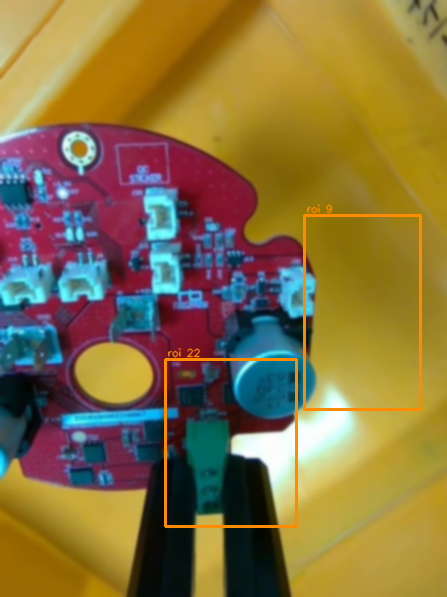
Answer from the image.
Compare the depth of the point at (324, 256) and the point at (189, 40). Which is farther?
the point at (324, 256)

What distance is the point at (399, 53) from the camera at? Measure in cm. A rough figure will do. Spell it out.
seventeen centimetres

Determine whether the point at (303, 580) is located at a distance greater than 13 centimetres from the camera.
yes

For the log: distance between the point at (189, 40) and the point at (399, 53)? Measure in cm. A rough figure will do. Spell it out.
nine centimetres

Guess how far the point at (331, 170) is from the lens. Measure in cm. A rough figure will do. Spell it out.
eighteen centimetres

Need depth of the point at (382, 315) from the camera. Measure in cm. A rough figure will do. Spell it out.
twenty-one centimetres

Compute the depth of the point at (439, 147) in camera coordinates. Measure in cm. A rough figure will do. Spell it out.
eighteen centimetres

